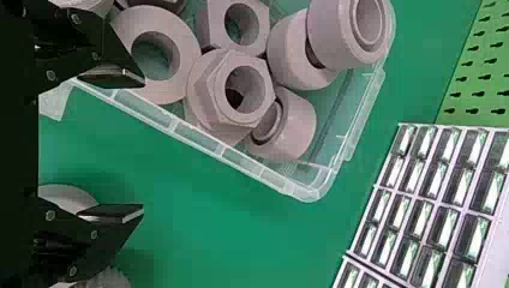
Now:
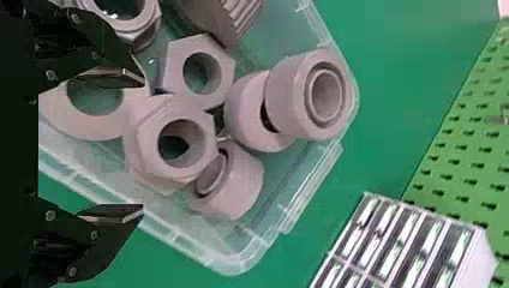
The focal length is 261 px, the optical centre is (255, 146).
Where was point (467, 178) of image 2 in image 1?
[500, 90]
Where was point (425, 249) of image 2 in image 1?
[471, 160]
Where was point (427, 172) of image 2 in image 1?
[457, 94]
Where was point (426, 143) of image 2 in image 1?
[451, 67]
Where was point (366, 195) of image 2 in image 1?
[401, 125]
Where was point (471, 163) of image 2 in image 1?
[503, 75]
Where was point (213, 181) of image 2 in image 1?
[271, 127]
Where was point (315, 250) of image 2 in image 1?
[361, 185]
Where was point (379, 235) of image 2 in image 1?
[422, 159]
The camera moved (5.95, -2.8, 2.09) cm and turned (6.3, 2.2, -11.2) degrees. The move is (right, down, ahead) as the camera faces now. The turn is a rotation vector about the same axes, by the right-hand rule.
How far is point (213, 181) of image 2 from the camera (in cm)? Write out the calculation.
In image 1: (271, 127)
Lens distortion: small
Corrected for the turn = (271, 127) rotated by (-6.3, -2.2, 11.2) degrees = (262, 158)
Parallax in x = 262 − 213 = 49 px
Pixels from centre = 262 − 255 = 7 px
Depth = (focal length × move right − pixels from centre × move ahead) ÷ parallax = (261 × 5.95 − 7 × 2.09) ÷ 49 = (1552.95 − 14.63) ÷ 49 = 1538.32 ÷ 49 = 31.4 cm
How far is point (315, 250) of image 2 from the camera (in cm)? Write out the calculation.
In image 1: (361, 185)
Lens distortion: small
Corrected for the turn = (361, 185) rotated by (-6.3, -2.2, 11.2) degrees = (340, 233)
Parallax in x = 340 − 315 = 25 px
Pixels from centre = 340 − 255 = 85 px
Depth = (focal length × move right − pixels from centre × move ahead) ÷ parallax = (261 × 5.95 − 85 × 2.09) ÷ 25 = (1552.95 − 177.65) ÷ 25 = 1375.3 ÷ 25 = 55.0 cm
